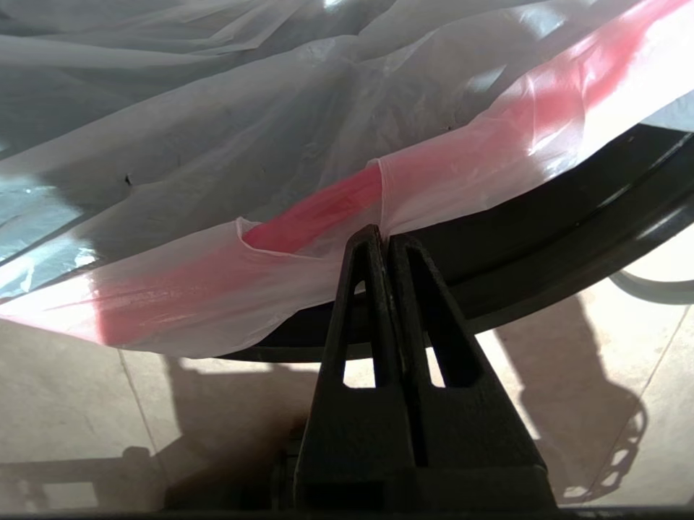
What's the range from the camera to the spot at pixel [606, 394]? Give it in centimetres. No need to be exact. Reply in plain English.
57 cm.
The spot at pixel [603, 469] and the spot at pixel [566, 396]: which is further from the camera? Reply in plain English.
The spot at pixel [603, 469] is the more distant one.
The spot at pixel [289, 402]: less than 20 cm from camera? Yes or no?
No.
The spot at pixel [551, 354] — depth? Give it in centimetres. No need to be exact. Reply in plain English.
Approximately 53 cm.
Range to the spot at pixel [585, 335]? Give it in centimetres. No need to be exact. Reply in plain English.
About 51 cm from the camera.
